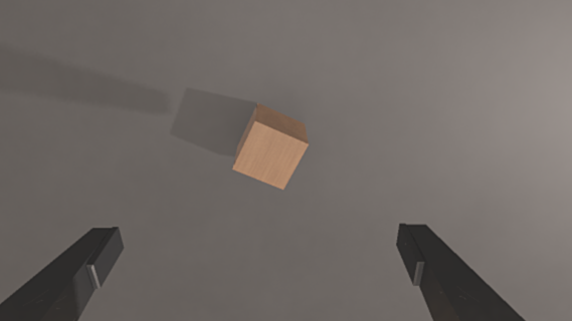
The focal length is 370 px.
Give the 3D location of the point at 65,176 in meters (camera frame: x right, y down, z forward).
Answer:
(-0.127, 0.009, 0.211)

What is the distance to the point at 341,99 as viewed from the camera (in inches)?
7.68

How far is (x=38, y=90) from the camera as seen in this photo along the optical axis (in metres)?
0.19

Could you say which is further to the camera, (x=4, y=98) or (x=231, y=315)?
(x=231, y=315)

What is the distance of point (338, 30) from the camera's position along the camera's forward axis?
0.18 m

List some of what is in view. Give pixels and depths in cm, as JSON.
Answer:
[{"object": "block", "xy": [270, 146], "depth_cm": 17.6}]

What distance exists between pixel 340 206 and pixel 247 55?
10.4 cm

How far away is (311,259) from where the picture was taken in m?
0.24

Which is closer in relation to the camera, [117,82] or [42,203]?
[117,82]

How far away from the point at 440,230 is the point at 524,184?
55mm

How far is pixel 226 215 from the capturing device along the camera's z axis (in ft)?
0.74

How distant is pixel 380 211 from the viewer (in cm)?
22.7

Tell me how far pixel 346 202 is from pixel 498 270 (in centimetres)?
12.0

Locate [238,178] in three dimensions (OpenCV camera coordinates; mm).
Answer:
(-28, 10, 215)

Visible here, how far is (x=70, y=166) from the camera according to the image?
0.21 meters

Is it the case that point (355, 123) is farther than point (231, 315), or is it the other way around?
point (231, 315)

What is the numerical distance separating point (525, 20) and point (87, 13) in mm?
210

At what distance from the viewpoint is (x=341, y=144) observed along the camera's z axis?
0.21 m
